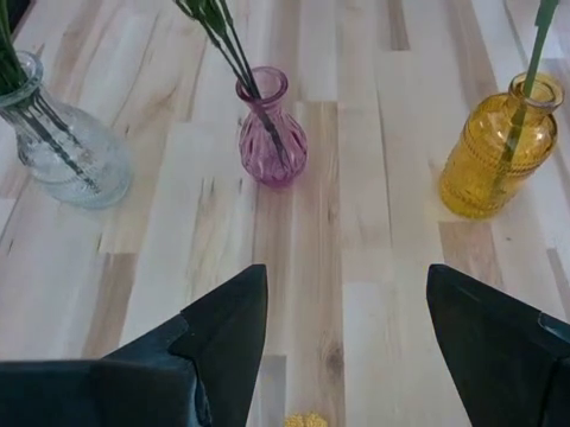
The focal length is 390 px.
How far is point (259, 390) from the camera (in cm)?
28.7
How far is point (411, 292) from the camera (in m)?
0.32
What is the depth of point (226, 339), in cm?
7.0
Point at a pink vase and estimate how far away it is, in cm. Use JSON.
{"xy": [273, 136], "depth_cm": 31.2}
